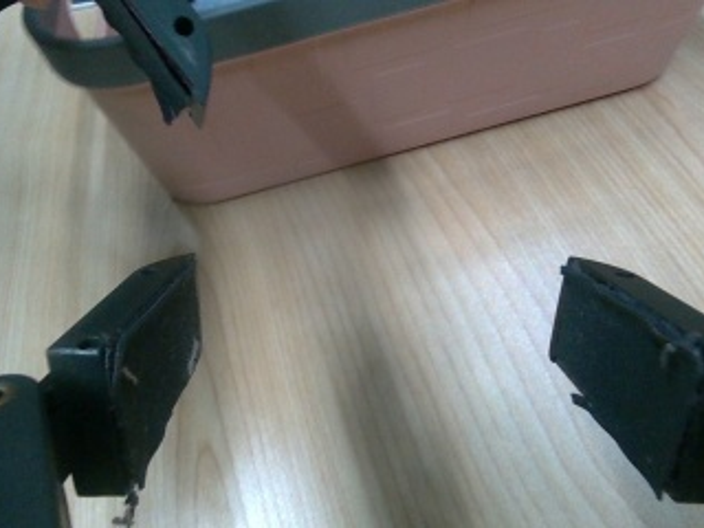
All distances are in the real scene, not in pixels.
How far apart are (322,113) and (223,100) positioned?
38mm

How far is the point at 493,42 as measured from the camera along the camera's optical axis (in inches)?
6.97

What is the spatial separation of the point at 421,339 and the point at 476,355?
0.019 m

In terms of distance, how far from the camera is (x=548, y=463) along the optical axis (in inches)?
5.80

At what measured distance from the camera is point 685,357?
64 mm

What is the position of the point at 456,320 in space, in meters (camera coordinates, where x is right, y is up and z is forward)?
(0.038, -0.020, 0.175)

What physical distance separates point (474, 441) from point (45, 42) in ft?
0.601

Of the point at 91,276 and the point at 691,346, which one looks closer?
the point at 691,346

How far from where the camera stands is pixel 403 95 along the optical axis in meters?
0.188

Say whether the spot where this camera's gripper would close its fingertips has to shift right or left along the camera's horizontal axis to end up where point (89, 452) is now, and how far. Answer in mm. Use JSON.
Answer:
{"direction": "left", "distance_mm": 38}

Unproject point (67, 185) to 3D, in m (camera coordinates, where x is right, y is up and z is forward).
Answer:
(-0.145, 0.040, 0.235)

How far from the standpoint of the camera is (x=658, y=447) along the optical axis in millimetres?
69

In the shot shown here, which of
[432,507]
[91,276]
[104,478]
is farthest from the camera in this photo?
[91,276]

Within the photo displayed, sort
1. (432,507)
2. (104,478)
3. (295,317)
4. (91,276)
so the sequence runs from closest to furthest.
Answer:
(104,478)
(432,507)
(295,317)
(91,276)

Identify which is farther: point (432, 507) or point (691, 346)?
point (432, 507)

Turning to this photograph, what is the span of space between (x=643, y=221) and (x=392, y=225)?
9.5 cm

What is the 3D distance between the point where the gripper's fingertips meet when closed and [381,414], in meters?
0.065

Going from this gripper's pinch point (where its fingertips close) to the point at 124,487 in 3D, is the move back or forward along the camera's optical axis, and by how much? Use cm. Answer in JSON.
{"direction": "back", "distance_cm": 5.0}

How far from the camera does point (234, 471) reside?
0.510 feet

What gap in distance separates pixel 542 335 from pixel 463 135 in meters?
0.100

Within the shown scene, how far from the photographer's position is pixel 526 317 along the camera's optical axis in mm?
172

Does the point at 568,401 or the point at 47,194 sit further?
the point at 47,194

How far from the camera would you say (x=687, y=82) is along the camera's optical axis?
0.222 meters

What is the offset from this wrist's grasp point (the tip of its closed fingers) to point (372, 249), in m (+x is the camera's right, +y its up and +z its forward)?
(0.005, 0.012, 0.082)

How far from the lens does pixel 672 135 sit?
20.8 centimetres

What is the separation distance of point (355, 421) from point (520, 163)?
0.129 metres

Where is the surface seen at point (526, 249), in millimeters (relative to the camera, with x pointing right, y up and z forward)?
(67, 6, 187)
